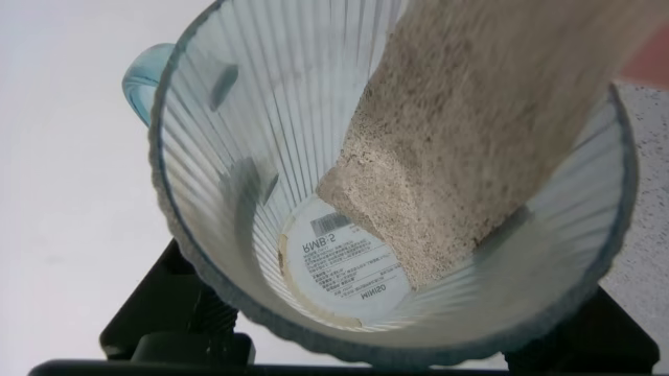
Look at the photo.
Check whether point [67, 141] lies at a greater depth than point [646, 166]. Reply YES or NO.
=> YES
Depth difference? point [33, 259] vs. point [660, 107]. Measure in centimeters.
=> 18.0 cm
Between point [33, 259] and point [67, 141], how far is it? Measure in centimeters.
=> 13.9 cm
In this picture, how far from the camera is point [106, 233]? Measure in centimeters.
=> 37.0 cm
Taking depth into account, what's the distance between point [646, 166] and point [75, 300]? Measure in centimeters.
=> 54.5 cm
